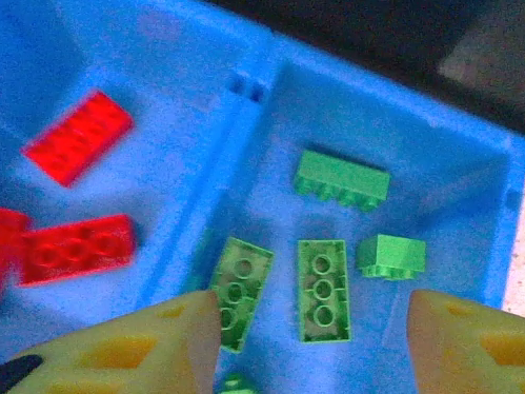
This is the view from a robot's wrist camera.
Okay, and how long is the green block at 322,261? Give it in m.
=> 0.064 meters
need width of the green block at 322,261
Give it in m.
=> 0.032 meters
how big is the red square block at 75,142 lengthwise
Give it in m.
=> 0.063 meters
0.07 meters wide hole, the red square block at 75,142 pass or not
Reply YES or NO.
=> YES
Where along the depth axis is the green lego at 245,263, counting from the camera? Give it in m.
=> 0.269 meters
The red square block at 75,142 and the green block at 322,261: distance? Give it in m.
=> 0.184 meters
